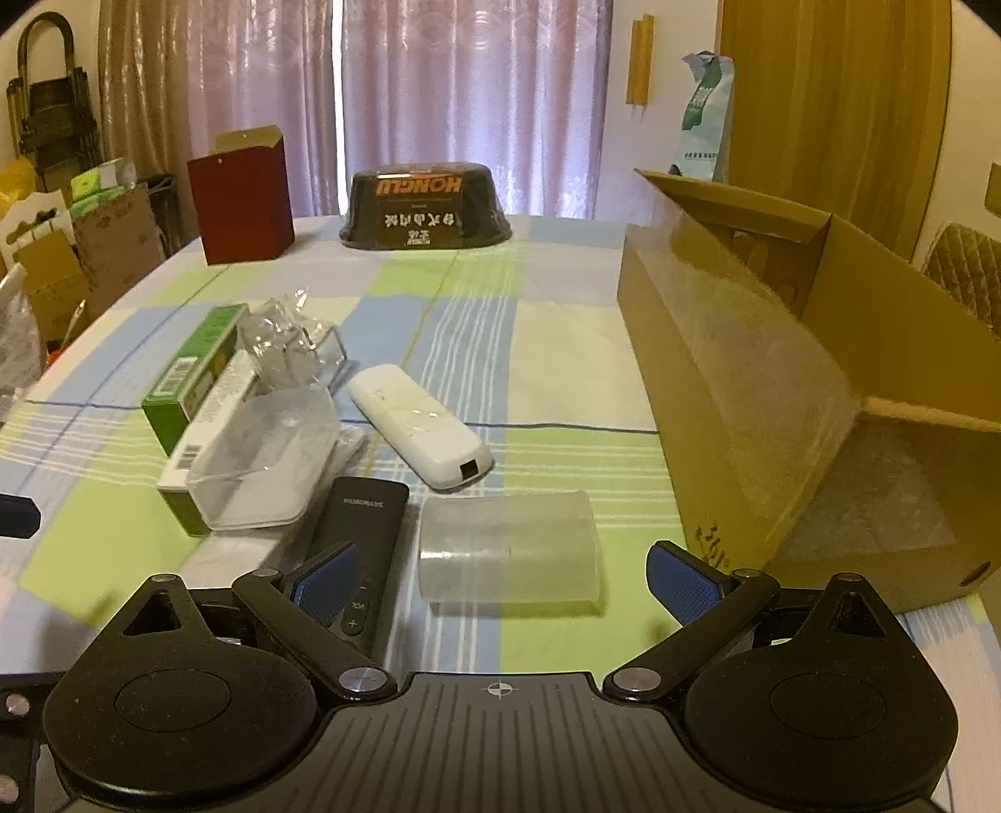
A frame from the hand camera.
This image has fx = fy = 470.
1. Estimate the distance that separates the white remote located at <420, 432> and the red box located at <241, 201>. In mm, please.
414 millimetres.
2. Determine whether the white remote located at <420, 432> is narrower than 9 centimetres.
Yes.
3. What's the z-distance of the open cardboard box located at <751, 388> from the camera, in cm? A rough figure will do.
15 centimetres.
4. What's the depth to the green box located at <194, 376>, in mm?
227 millimetres.
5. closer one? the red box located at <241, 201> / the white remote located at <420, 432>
The white remote.
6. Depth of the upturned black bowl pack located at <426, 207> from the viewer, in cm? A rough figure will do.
48 centimetres.
